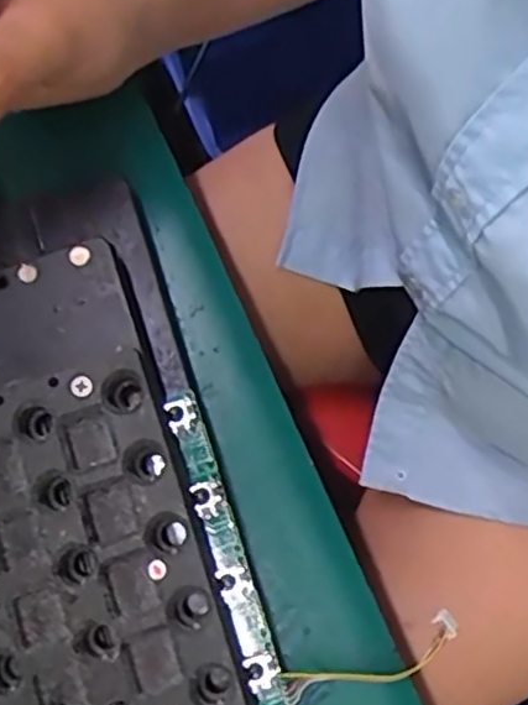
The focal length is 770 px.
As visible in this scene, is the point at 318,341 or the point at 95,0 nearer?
the point at 95,0

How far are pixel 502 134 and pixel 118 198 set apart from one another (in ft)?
0.476

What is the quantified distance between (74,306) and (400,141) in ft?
0.499

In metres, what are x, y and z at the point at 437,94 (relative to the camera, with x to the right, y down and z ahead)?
(0.061, -0.090, 0.271)

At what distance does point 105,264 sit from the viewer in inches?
10.82

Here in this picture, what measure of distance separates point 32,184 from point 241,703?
0.204 m

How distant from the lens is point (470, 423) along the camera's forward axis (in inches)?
17.31

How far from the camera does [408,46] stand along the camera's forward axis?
0.907 feet

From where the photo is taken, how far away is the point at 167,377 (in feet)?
0.929

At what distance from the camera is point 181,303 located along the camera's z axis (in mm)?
306

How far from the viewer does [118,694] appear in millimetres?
246

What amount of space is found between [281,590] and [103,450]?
85mm

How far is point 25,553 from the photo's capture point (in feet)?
0.854

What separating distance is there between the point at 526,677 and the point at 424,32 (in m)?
0.371

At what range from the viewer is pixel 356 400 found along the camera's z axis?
0.609m

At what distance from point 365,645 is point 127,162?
0.210 meters

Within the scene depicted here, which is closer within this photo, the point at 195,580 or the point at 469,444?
the point at 195,580

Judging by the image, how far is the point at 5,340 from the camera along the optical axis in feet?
0.894

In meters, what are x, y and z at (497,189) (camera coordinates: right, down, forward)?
(0.081, -0.056, 0.265)

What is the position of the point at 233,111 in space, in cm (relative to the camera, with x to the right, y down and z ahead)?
(-2.7, -21.4, 69.7)
